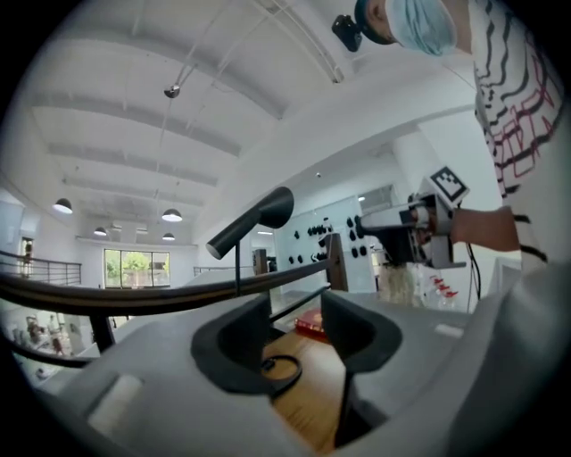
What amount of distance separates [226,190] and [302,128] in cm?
254.2

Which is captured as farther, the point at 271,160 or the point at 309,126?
the point at 271,160

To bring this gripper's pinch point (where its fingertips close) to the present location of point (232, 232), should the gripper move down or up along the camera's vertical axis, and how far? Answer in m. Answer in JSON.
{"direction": "up", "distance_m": 0.039}

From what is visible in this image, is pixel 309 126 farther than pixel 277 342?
Yes

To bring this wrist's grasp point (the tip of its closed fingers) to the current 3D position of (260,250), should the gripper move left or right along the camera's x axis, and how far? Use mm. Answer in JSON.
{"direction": "left", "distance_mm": 531}

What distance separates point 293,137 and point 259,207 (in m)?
2.06

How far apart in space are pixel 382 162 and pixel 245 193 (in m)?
3.34

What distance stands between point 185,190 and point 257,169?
10.777 feet

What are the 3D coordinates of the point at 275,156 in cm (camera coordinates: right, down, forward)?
(-26.2, -119.7, 215.9)

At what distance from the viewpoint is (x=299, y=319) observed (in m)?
0.59

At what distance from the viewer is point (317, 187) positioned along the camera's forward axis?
3916 mm

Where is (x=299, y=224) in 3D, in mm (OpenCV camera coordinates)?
(281, -55, 4271)

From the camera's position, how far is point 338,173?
11.576 ft

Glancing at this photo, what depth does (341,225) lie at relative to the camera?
3.44 meters

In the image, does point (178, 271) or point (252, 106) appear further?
point (178, 271)

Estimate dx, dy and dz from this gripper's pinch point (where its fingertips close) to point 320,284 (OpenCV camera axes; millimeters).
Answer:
(849, 1599, 3496)

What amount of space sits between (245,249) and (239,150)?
259.8cm

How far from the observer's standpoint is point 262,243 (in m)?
5.18

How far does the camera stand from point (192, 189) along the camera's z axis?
3943mm

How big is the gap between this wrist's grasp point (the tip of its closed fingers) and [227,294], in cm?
49.2

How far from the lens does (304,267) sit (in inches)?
35.92

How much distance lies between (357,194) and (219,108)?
11.846 ft

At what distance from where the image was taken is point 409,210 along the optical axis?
0.506 ft

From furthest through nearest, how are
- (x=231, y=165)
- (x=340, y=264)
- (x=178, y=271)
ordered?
(x=178, y=271), (x=231, y=165), (x=340, y=264)

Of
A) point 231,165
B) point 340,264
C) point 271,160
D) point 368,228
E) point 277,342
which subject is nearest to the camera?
point 368,228

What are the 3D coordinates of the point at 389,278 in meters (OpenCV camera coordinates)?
(2.998, 1.604, 3.405)

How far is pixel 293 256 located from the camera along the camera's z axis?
4296 millimetres
